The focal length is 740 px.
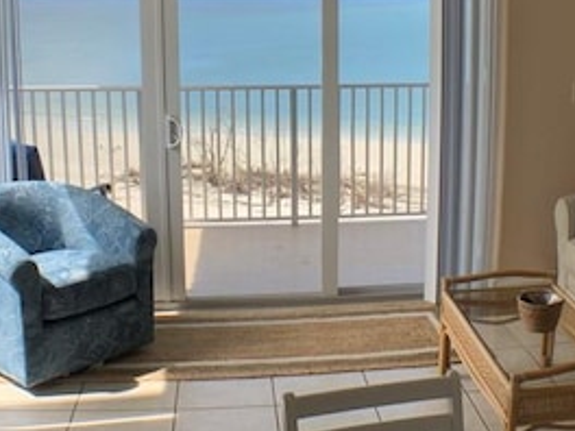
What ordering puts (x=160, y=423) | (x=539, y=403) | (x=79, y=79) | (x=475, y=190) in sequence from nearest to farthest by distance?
(x=539, y=403) → (x=160, y=423) → (x=475, y=190) → (x=79, y=79)

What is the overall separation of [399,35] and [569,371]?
330 centimetres

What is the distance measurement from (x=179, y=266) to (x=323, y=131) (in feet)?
3.54

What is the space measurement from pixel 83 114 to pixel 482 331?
9.81 ft

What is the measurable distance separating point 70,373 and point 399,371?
1453mm

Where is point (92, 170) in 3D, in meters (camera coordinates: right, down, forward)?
(-1.28, -0.32, 5.11)

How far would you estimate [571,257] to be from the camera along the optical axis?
361cm

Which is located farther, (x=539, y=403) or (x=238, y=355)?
(x=238, y=355)

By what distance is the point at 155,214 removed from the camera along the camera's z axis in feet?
13.4

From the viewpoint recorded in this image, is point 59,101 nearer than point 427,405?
No

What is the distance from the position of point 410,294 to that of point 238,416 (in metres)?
1.47

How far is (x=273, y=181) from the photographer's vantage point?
5.42m

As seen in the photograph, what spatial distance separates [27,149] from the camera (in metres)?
3.97

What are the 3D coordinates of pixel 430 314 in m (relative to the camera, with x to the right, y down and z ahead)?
(0.78, 0.52, 4.03)

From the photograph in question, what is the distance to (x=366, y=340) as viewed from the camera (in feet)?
12.4

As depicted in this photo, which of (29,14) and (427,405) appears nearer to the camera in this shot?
(427,405)

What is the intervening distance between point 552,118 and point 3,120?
288cm

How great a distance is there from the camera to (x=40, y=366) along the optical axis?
10.9 feet

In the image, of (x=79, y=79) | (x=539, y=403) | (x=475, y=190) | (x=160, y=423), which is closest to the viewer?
(x=539, y=403)

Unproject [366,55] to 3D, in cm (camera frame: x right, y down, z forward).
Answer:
(56, -112, 504)

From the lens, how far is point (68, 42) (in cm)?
527

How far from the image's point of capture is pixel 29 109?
462 centimetres

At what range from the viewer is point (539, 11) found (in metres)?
3.78
